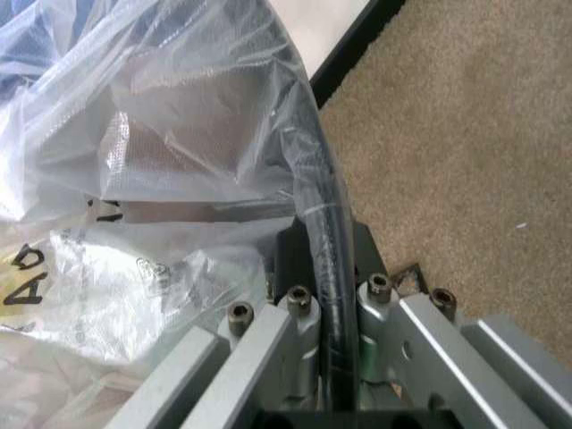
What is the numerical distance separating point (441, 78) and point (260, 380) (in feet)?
1.423

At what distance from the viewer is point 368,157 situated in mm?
439

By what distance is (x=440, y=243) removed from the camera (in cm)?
36.1

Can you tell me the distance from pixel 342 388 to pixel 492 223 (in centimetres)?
33.1

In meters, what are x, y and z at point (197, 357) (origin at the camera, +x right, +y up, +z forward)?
(-0.021, -0.026, 0.070)

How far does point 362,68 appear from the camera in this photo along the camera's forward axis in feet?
1.542

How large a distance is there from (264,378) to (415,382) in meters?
0.041

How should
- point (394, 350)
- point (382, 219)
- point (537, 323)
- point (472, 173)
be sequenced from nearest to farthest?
point (394, 350) < point (537, 323) < point (472, 173) < point (382, 219)

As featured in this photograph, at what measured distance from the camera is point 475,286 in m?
0.330

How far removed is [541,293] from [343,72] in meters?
0.342

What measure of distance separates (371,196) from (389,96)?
11.8cm

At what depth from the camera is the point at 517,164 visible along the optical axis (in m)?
0.328

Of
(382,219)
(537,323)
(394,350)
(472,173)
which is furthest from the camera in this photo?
(382,219)

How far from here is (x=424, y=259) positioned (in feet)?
1.208

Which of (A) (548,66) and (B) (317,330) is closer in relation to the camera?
(B) (317,330)

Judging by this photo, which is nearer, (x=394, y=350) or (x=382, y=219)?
(x=394, y=350)

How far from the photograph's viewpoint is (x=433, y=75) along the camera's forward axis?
15.86 inches

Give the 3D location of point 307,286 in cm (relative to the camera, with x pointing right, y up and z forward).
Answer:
(0.8, -1.7, 9.5)

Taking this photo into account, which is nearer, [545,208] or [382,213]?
[545,208]

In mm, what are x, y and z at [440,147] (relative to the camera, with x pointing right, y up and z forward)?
(206, 70, 382)

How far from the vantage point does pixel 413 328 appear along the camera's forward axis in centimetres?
7.5

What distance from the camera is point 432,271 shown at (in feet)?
1.184

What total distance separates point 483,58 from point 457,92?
0.042 meters
